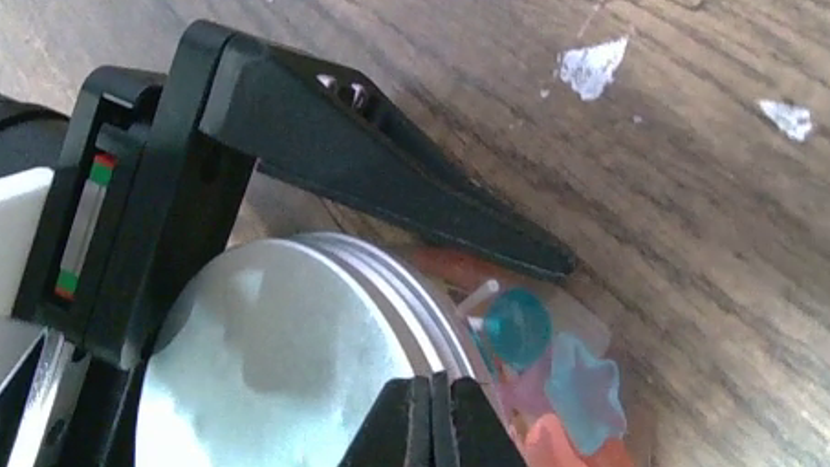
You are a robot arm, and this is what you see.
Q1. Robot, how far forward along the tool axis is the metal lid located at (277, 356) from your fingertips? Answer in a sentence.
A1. I'd say 26 millimetres.

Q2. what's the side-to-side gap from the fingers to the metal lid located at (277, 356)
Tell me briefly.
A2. Best guess: 26 millimetres to the left.

